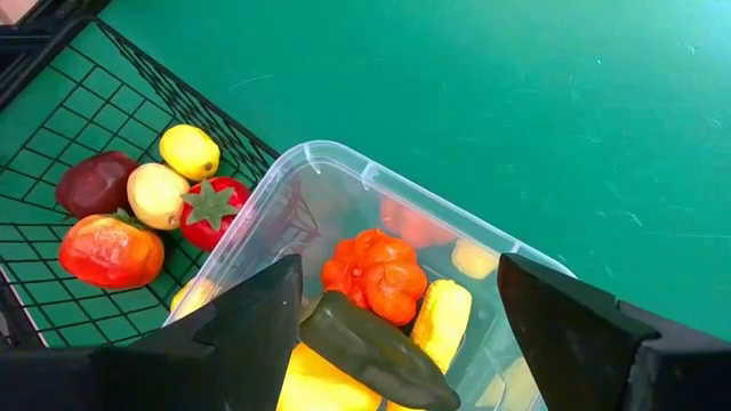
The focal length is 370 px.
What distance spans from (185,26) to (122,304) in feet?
1.122

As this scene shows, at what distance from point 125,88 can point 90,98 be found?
0.051 metres

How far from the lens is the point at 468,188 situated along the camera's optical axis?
1.118 ft

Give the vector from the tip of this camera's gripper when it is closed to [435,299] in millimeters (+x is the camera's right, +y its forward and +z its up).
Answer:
(36, 160, -49)

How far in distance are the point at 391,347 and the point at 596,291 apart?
0.159 metres

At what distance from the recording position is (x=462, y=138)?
354 millimetres

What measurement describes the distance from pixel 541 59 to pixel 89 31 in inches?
22.73

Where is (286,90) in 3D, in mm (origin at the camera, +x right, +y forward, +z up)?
(-95, 411, 128)

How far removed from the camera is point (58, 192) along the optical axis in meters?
0.342

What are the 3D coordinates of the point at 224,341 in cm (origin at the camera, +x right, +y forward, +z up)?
(-2.4, 6.1, -2.2)

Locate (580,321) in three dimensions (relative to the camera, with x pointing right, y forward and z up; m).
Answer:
(0.040, 0.071, -0.022)

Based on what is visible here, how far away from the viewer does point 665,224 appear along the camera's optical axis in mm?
300

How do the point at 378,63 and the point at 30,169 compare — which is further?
the point at 30,169

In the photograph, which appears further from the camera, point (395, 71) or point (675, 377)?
point (395, 71)

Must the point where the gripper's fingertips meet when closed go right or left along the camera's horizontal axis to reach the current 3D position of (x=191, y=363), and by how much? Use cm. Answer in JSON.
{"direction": "left", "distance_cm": 3.6}

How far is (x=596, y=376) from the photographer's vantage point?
68 mm

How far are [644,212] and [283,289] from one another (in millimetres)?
329

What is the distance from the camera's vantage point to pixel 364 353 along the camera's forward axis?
21.2 centimetres

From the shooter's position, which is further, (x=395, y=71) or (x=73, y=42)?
(x=73, y=42)

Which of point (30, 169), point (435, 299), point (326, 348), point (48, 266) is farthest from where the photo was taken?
point (30, 169)

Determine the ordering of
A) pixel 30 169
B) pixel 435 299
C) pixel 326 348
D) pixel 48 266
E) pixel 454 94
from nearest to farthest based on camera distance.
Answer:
pixel 326 348 < pixel 435 299 < pixel 454 94 < pixel 48 266 < pixel 30 169

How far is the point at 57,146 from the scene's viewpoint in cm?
45.7

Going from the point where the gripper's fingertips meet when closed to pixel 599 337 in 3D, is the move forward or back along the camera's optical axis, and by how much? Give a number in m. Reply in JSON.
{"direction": "back", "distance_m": 0.043}

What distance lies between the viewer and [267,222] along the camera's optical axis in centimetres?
19.9

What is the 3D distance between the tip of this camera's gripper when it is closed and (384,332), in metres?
0.129

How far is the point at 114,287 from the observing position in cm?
31.1

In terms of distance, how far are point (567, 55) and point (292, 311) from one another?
1.223 feet
